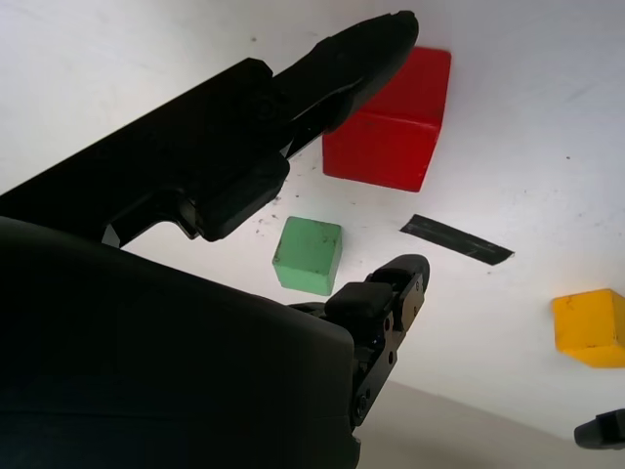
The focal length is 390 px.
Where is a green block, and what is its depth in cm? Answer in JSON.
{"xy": [307, 258], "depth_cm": 31.5}
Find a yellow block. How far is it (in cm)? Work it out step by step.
Location: (589, 318)
Endpoints: (588, 292), (588, 364)
Apparent size = 364 - 292 = 72 px
Physical size ≈ 6.1 cm
Depth = focal length × physical size / apparent size = 390 × 6.1 / 72 = 33.0 cm
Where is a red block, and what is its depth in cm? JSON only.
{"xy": [383, 147], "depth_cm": 17.0}
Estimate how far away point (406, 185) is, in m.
0.19
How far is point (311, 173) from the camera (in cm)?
27.6
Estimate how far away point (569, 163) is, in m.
0.21
